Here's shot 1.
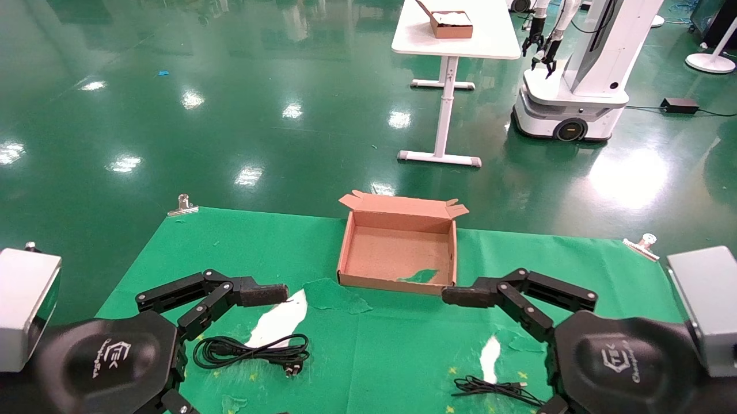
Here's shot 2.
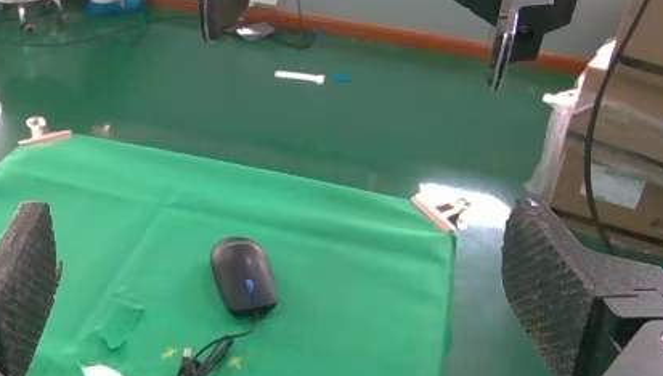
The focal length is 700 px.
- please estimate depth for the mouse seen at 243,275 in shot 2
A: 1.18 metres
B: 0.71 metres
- B
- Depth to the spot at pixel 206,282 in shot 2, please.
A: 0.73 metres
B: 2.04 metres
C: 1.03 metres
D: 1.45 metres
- A
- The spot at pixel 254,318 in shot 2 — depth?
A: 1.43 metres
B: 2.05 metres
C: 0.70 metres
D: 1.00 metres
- C
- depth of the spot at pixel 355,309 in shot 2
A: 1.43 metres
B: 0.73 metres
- B
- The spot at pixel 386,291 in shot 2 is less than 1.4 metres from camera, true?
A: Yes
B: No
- A
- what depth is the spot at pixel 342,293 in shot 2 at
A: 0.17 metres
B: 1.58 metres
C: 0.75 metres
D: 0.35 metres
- C
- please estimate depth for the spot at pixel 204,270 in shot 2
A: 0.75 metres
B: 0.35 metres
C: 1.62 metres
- A
